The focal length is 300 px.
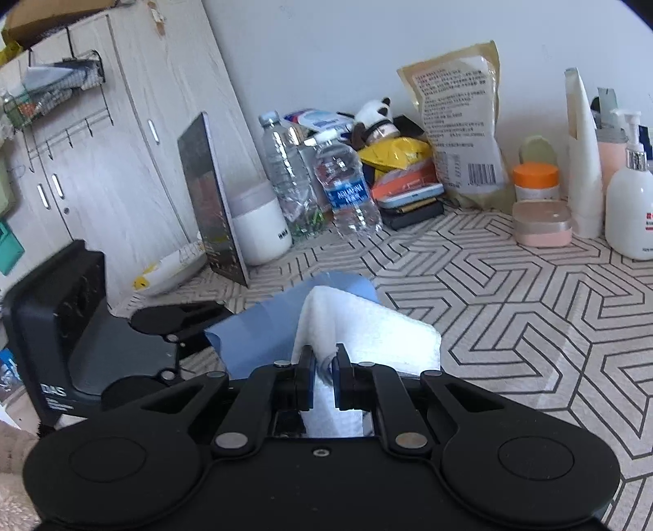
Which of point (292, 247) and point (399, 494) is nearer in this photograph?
point (399, 494)

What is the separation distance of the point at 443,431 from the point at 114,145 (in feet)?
3.637

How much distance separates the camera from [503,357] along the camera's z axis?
0.574 ft

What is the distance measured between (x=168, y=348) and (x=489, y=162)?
0.389 metres

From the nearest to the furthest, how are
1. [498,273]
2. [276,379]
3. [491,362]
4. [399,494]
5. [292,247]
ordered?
[399,494] → [276,379] → [491,362] → [498,273] → [292,247]

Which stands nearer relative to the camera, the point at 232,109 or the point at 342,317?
the point at 342,317

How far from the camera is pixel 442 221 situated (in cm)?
38.5

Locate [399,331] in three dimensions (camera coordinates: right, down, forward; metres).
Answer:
(0.037, 0.022, 0.140)

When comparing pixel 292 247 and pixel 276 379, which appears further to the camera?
pixel 292 247

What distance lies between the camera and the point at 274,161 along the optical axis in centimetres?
45.2

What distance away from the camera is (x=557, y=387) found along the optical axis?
13.6cm

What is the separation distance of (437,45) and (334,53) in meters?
0.274

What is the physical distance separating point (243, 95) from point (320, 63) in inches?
17.50

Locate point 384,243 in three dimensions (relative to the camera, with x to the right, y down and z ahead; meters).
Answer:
(0.081, -0.052, 0.382)

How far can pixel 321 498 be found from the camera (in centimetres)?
4.2

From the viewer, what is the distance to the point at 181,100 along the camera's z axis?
2.775ft

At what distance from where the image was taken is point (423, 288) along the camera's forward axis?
0.276m

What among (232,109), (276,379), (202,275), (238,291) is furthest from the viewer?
(232,109)

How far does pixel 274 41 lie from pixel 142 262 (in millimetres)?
817

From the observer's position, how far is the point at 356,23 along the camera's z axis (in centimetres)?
46.4

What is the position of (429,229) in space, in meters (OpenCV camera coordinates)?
(0.142, -0.072, 0.377)

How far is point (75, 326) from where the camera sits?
116mm

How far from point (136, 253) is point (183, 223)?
198mm
